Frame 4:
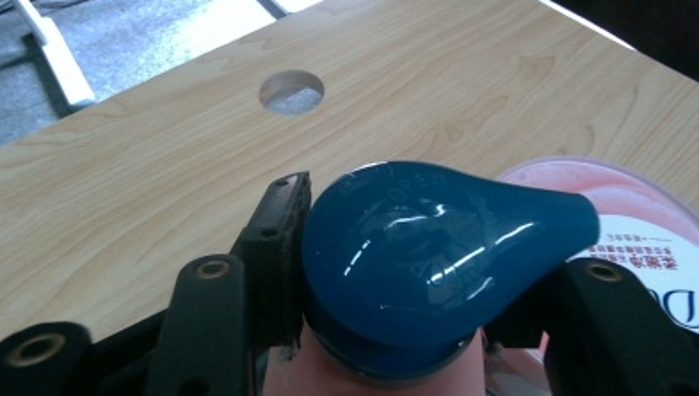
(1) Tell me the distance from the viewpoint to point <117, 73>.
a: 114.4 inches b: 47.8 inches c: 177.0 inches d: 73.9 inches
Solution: b
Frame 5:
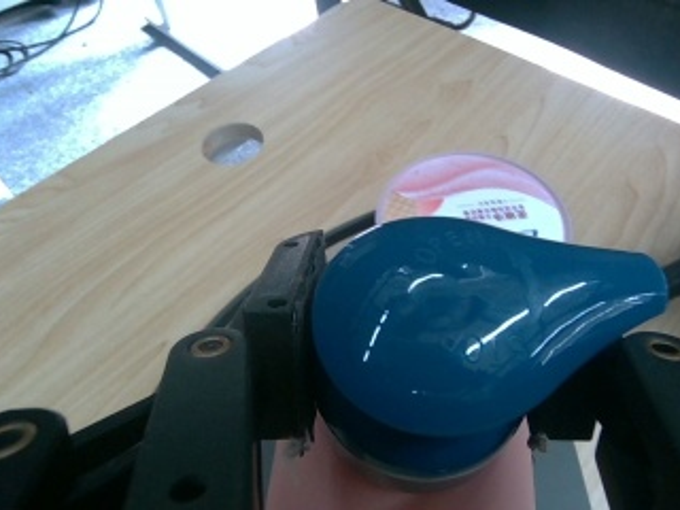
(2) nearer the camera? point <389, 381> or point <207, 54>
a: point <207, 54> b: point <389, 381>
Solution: b
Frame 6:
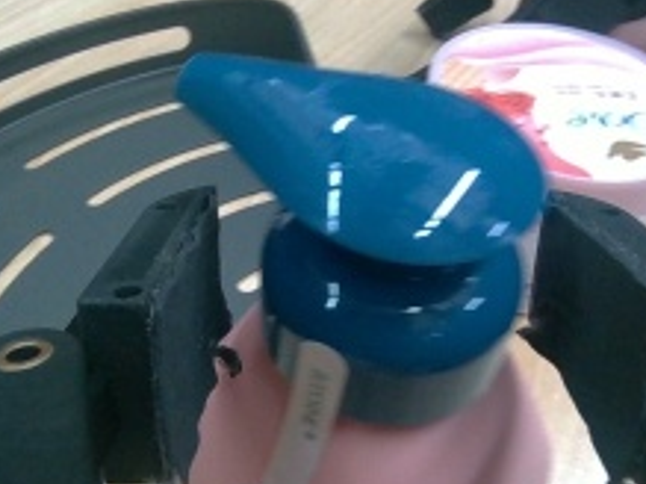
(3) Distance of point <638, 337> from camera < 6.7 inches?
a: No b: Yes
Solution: b
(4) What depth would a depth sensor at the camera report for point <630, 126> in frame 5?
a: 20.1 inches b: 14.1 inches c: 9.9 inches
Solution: b
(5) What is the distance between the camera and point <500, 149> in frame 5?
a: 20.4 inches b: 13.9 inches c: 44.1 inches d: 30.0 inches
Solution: b
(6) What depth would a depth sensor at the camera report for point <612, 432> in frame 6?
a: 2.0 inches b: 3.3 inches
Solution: b
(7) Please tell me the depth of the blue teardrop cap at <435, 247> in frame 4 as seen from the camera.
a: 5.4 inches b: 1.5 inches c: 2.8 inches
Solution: c
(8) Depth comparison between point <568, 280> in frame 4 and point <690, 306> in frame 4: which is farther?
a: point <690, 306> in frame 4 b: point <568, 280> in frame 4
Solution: a
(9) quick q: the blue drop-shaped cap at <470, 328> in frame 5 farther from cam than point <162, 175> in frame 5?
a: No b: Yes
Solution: a
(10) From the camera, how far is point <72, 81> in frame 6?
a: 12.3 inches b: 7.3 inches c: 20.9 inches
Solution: a
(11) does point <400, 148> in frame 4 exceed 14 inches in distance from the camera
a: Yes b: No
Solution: b
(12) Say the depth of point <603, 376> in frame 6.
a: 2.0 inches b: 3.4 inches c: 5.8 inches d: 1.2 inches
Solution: b
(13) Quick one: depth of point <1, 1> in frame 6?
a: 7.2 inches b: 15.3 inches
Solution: b
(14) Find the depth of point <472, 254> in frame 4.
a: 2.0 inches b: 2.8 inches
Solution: b
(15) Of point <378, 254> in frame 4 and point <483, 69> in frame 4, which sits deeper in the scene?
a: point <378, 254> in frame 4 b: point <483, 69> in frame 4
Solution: b
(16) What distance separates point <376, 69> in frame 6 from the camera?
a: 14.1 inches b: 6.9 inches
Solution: a
